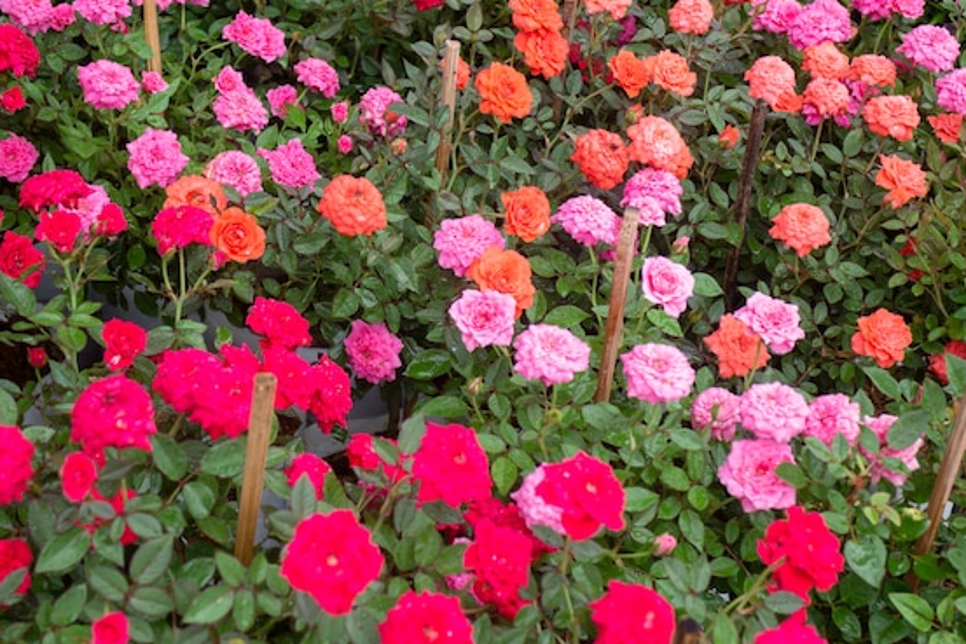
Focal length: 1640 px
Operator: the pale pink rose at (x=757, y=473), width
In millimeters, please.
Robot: 50 mm
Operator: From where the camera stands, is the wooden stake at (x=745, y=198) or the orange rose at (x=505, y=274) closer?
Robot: the orange rose
